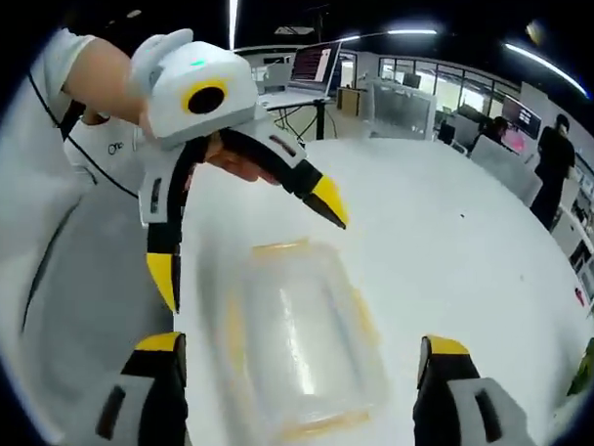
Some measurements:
| depth of the container @ [298, 334] | 20.6 centimetres |
| depth of the monitor @ [313, 70] | 67.0 centimetres |
| depth of the spot at pixel [268, 408] | 14.0 centimetres |
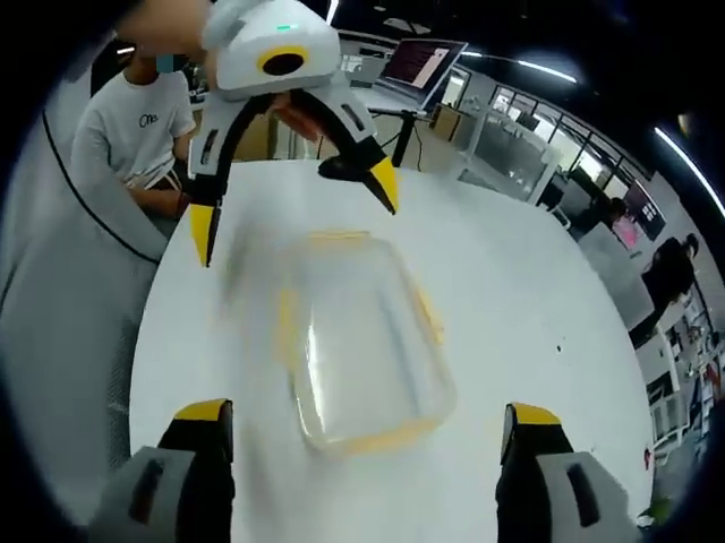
| depth of the yellow latch @ [428, 317] | 27.8 centimetres |
| depth of the spot at pixel [554, 310] | 35.1 centimetres |
| depth of the spot at pixel [511, 112] | 288.1 centimetres |
